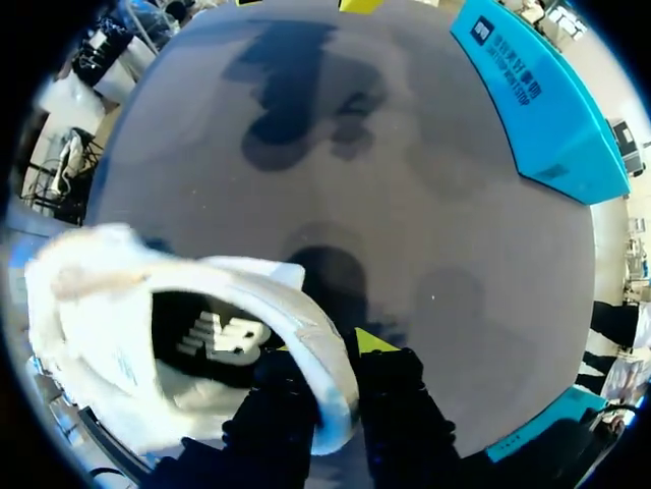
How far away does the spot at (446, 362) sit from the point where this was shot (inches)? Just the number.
6.5
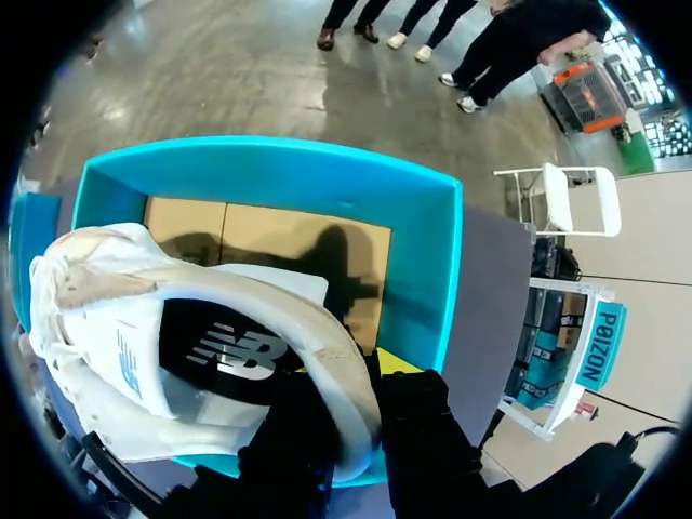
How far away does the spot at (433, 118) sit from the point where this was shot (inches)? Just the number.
46.0
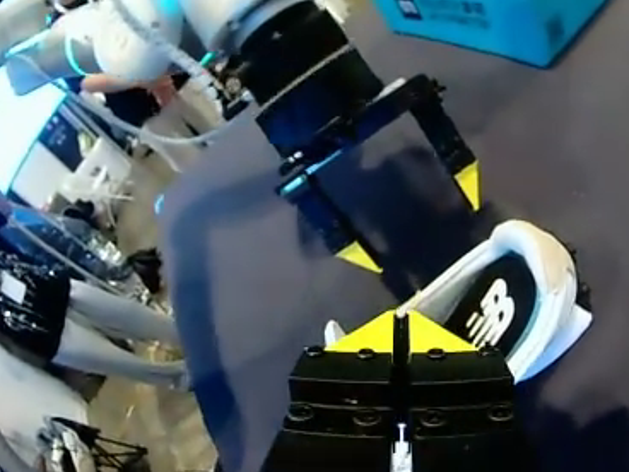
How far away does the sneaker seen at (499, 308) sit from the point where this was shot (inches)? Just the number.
8.2
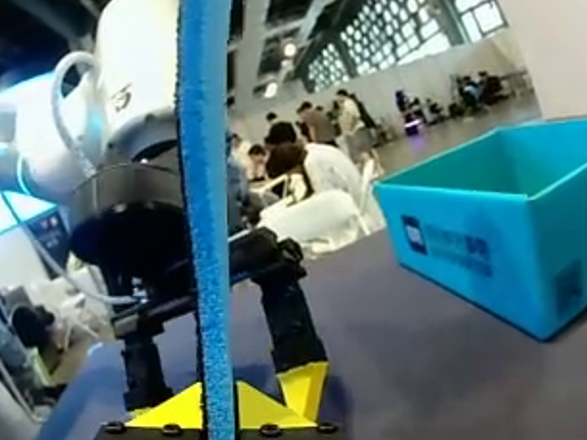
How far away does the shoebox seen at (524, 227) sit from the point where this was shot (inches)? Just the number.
12.5
